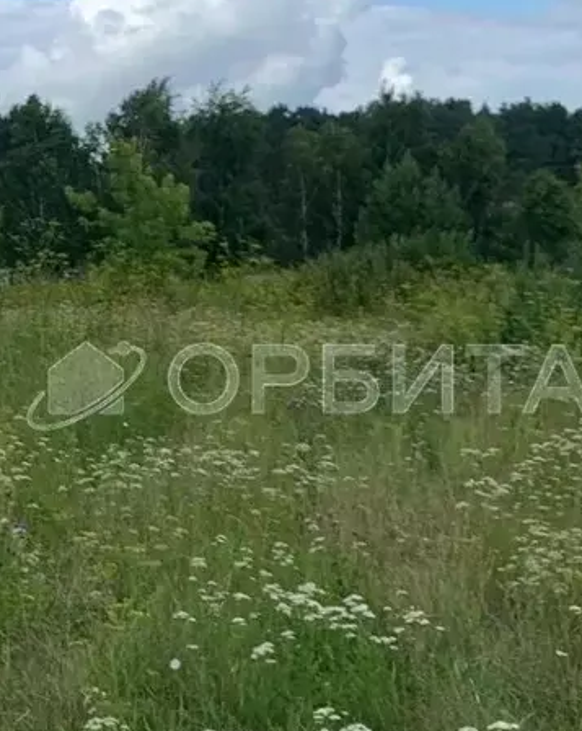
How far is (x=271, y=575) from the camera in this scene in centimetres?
441

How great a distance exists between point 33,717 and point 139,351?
5.42 m

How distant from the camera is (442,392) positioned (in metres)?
7.70

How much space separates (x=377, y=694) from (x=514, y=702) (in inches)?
15.6

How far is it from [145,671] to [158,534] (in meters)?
1.25

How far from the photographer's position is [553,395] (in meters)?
7.34

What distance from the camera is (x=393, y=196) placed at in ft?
132

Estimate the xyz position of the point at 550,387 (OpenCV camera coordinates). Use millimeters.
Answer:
(1580, 134, 7499)

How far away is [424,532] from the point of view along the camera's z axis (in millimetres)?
4874

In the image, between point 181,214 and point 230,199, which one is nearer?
point 181,214

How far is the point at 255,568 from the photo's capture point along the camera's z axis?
181 inches

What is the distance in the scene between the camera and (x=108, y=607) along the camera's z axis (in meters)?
4.30

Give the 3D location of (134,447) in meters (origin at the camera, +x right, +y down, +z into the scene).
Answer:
(-0.84, 0.44, 6.61)

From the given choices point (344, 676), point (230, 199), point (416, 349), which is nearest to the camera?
point (344, 676)

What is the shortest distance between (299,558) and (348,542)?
221mm

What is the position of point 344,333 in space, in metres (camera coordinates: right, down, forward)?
(0.45, -0.27, 10.37)

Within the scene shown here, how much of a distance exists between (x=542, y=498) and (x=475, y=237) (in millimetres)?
35455

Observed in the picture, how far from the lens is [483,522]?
4.89 metres

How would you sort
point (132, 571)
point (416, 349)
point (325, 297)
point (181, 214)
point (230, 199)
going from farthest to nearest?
point (230, 199) > point (181, 214) > point (325, 297) > point (416, 349) > point (132, 571)

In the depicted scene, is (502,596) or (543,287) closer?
(502,596)

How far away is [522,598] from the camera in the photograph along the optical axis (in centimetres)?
423

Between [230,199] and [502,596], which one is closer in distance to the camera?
[502,596]

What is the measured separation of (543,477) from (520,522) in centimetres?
71
